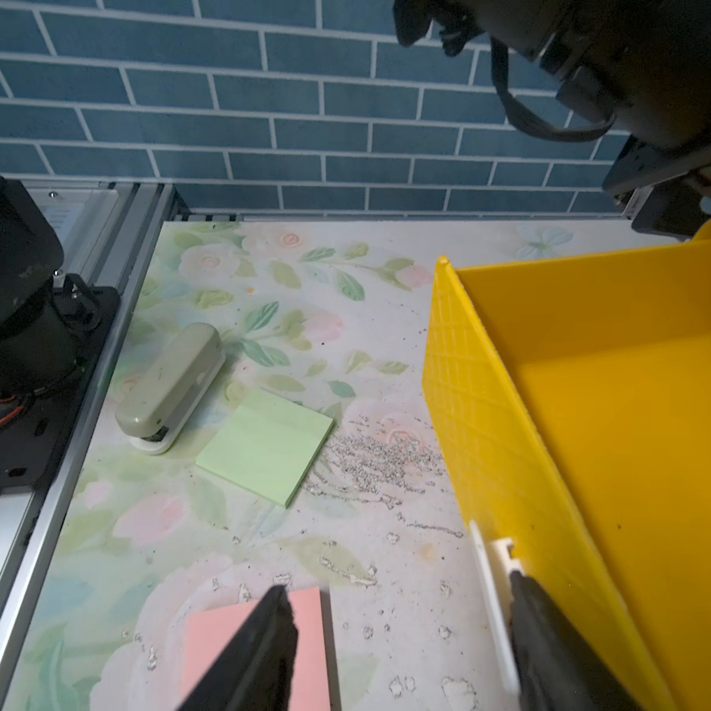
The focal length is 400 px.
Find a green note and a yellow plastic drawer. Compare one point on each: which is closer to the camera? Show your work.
Green note: at (261, 452), depth ~ 31.0 cm
Yellow plastic drawer: at (691, 408), depth ~ 17.9 cm
Comparison: 17.9 < 31.0
Answer: yellow plastic drawer
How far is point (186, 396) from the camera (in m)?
0.33
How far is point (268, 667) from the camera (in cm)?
7.6
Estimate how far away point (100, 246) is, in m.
0.45
